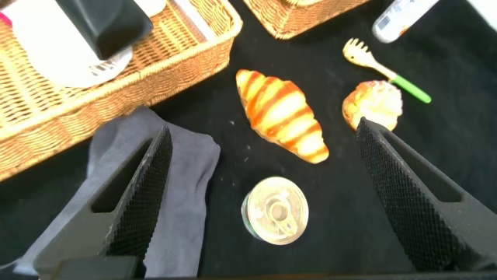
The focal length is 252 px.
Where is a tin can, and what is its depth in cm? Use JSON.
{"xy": [275, 211], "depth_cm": 25.6}
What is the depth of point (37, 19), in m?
0.27
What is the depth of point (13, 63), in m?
0.27
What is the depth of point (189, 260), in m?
0.24
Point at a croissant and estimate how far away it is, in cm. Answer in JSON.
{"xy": [283, 114], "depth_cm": 29.8}
